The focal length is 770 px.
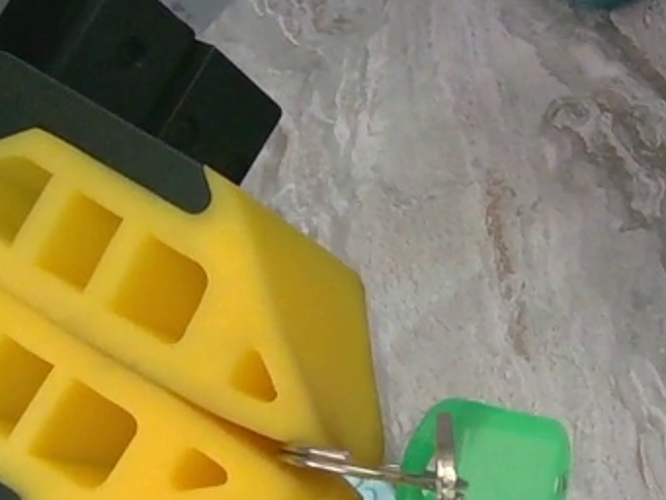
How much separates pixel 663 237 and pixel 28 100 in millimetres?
363

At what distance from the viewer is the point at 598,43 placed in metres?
0.461

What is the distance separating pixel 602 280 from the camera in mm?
406

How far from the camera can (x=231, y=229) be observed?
9.3 cm

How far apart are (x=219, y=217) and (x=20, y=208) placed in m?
0.029

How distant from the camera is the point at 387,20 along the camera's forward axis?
1.859ft

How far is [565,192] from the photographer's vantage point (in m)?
0.437

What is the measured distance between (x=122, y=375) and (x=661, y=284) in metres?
0.355

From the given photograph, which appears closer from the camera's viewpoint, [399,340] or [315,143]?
[399,340]

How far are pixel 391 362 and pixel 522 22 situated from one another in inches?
9.35

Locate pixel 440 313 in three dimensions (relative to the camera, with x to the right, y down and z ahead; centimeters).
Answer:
(6.5, 3.9, 45.6)

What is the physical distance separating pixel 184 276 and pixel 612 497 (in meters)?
0.330

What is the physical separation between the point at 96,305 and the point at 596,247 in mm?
366

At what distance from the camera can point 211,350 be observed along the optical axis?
90mm

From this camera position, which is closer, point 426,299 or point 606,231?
point 606,231

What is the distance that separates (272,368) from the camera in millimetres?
88

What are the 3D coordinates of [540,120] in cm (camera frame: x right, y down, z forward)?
(12.8, -8.0, 46.5)

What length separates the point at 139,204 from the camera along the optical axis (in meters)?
0.096

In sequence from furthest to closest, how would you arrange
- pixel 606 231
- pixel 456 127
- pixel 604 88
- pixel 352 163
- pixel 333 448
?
pixel 352 163, pixel 456 127, pixel 604 88, pixel 606 231, pixel 333 448

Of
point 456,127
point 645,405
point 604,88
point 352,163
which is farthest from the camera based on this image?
point 352,163

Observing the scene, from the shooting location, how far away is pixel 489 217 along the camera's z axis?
0.460 metres

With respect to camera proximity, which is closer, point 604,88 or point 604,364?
point 604,364

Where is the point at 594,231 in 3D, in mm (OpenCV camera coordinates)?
(148, -11, 418)
